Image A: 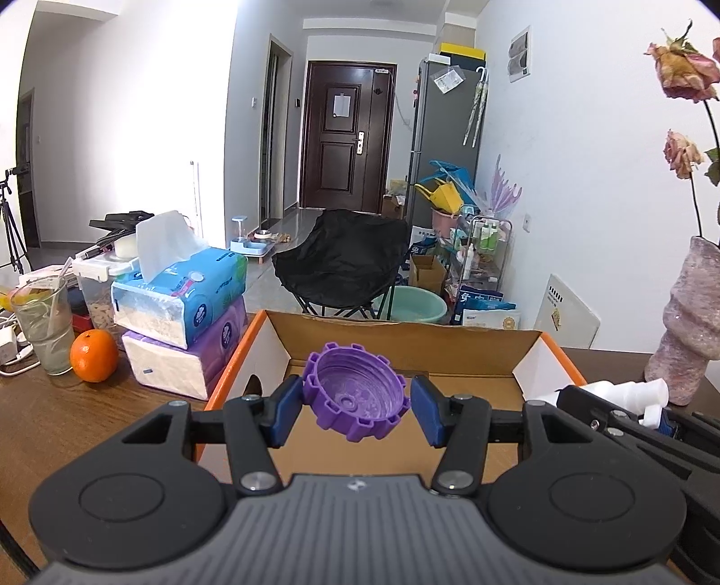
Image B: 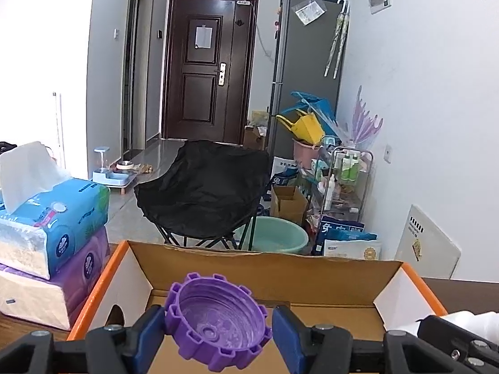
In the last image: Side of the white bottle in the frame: right.
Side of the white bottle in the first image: right.
